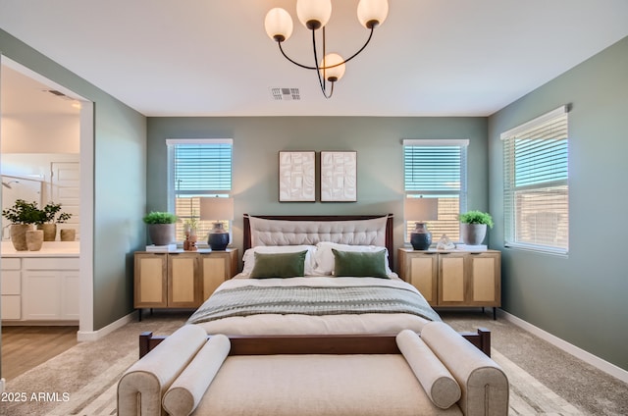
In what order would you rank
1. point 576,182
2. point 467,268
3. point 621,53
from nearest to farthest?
point 621,53 < point 576,182 < point 467,268

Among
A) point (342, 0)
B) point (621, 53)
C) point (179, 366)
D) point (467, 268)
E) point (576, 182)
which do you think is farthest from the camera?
point (467, 268)

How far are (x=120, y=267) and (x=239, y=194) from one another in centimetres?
172

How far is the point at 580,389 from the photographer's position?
2346 millimetres

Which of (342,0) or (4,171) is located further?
(4,171)

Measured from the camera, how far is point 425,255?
3.96m

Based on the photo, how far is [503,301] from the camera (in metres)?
4.05

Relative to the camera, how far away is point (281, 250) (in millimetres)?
3688

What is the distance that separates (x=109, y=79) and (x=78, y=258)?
6.77 feet

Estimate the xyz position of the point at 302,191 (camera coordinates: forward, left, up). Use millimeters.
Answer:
(4383, 159, 228)

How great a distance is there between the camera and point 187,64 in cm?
286

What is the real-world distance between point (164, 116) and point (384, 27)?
340 centimetres

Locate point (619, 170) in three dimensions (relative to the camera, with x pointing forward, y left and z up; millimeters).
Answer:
(2561, -2512, 310)

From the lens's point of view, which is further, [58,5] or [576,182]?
[576,182]

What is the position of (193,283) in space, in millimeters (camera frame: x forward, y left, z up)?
(3895, 1502, -938)

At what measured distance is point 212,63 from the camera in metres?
2.85

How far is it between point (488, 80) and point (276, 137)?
104 inches

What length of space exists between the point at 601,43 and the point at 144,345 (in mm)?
4076

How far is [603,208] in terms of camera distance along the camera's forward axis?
2.70 metres

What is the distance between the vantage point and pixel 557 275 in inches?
126

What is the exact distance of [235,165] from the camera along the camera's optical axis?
4422mm

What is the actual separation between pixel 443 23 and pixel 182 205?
12.6 feet

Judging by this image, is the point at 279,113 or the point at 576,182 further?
the point at 279,113
